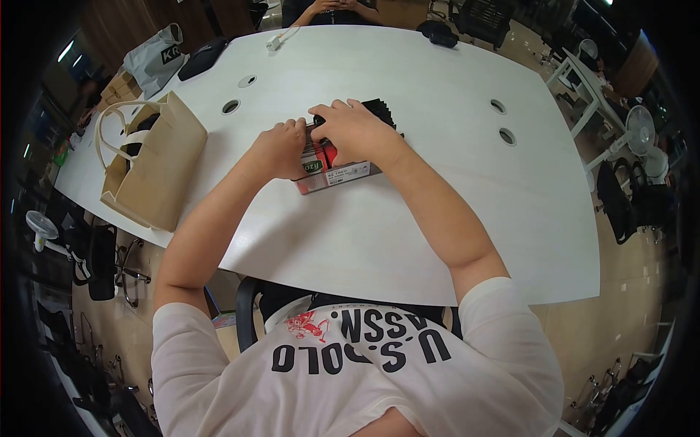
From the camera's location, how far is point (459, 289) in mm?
316

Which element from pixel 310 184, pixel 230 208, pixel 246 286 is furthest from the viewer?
pixel 246 286

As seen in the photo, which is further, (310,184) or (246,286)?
(246,286)

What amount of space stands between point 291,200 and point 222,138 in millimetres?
310

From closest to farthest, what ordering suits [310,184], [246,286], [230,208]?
[230,208] < [310,184] < [246,286]

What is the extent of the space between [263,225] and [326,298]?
20.2 centimetres

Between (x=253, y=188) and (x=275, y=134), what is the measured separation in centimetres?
9.9

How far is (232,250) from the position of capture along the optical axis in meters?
0.387

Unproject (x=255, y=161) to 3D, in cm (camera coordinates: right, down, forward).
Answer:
(-13.2, -7.5, 27.2)

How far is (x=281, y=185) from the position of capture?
44.1 cm

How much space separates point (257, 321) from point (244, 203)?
396 mm

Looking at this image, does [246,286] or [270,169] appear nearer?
[270,169]

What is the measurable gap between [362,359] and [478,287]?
0.604ft

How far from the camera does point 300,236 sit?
40.7cm

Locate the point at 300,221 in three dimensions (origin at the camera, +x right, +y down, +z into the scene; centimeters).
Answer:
(-10.1, 0.9, 41.6)

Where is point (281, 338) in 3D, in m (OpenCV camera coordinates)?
(-0.115, 0.191, 0.303)

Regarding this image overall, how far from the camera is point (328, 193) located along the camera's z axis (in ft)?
1.413

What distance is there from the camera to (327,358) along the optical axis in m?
0.251

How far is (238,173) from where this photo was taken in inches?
10.44

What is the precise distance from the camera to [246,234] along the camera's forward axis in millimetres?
399

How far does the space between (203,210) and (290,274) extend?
0.194 m

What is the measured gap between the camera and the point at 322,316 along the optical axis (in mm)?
369
